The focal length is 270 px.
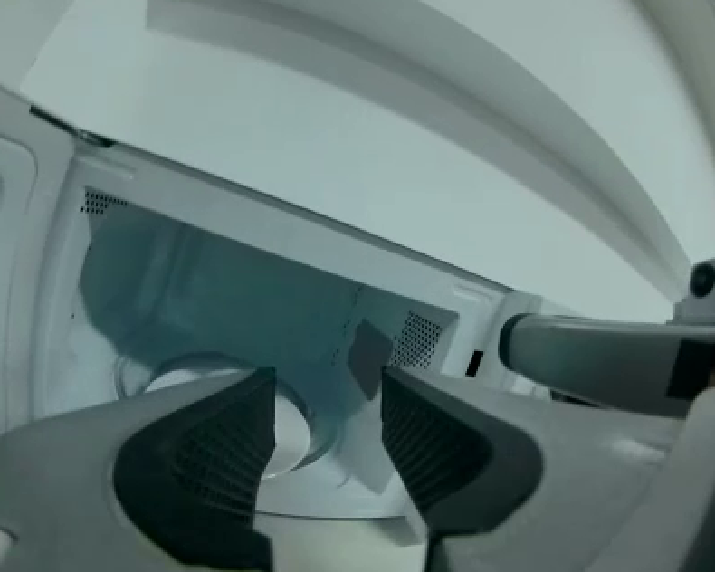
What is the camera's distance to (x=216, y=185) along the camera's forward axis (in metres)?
0.143

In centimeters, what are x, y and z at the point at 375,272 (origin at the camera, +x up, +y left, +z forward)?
(0.9, -1.2, 18.3)

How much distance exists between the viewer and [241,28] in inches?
15.03

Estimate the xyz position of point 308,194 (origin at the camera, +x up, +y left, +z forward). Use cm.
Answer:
(17.2, 9.2, 48.8)

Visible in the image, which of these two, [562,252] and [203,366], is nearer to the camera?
[203,366]

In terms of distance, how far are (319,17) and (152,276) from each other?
615 millimetres

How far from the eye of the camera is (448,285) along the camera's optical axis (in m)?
0.202

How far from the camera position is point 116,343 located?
0.241 metres

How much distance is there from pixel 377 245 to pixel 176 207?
130 millimetres

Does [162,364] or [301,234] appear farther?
[162,364]

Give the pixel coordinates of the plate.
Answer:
(171,375)

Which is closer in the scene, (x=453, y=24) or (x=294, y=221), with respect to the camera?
(x=294, y=221)

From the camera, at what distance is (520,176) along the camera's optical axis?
0.632 meters

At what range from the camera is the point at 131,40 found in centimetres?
29.9

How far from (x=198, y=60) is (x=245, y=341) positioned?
55.0 centimetres

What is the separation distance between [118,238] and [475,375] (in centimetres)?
34.9

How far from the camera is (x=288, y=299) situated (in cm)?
42.9

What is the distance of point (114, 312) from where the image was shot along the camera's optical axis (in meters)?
0.249
